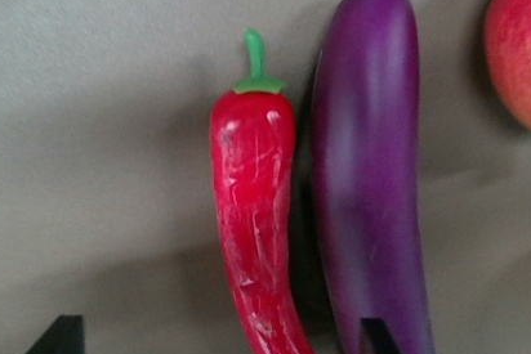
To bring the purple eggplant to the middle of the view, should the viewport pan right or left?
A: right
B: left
A
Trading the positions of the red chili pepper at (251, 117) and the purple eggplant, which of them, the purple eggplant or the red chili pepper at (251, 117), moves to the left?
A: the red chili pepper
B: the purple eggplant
B
